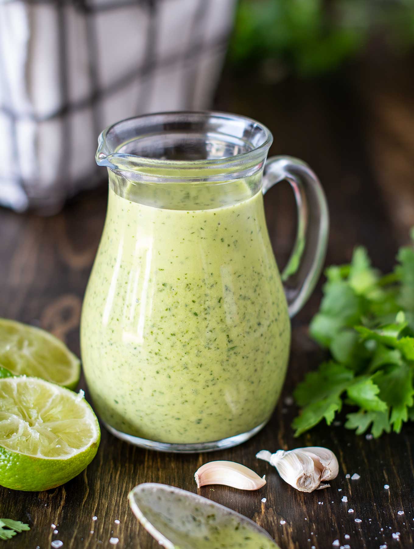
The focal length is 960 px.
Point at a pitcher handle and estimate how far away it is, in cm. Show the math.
Location: (306, 227)
Opposite edges: (296, 159), (301, 308)
Apparent size = sqrt((301 - 296)^2 + (308 - 159)^2) = 149 px
Actual size ≈ 6.2 cm
Distance from the camera = focal length * actual size / apparent size = 960 * 6.2 / 149 = 39.9 cm
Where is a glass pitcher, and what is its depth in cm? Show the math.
Location: (193, 282)
Opposite edges: (177, 450), (212, 115)
Apparent size = sqrt((212 - 177)^2 + (450 - 115)^2) = 337 px
Actual size ≈ 12.2 cm
Distance from the camera = focal length * actual size / apparent size = 960 * 12.2 / 337 = 34.8 cm
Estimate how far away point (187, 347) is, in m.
0.34
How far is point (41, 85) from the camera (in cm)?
52.9
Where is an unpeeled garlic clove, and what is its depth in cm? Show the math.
Location: (304, 466)
Opposite edges: (256, 456), (337, 471)
Apparent size = sqrt((337 - 256)^2 + (471 - 456)^2) = 82 px
Actual size ≈ 3.0 cm
Distance from the camera = focal length * actual size / apparent size = 960 * 3.0 / 82 = 35.1 cm
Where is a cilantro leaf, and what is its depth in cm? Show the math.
Location: (321, 395)
Opposite edges: (294, 435), (341, 364)
Apparent size = sqrt((341 - 294)^2 + (435 - 364)^2) = 85 px
Actual size ≈ 3.4 cm
Distance from the camera = focal length * actual size / apparent size = 960 * 3.4 / 85 = 38.4 cm
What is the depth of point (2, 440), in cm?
33.0
